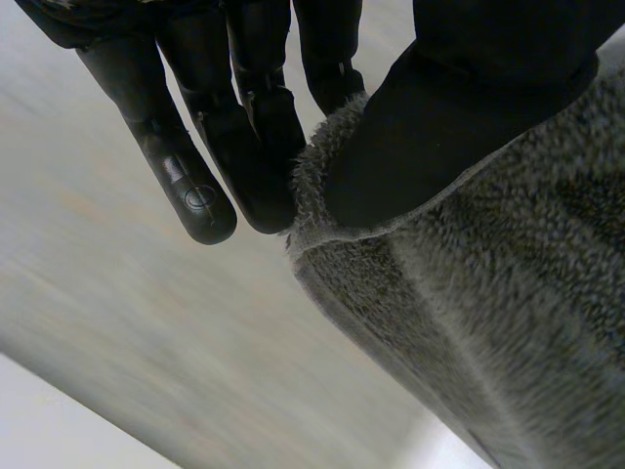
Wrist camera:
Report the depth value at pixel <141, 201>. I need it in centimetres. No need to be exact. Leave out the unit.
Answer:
52
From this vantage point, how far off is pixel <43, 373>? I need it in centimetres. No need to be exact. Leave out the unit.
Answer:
51
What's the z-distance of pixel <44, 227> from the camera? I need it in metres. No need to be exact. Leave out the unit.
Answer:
0.51
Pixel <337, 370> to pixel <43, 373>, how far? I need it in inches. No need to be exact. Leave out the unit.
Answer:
16
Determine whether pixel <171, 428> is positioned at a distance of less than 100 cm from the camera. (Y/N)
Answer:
Y
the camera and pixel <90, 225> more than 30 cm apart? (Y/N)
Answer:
Y
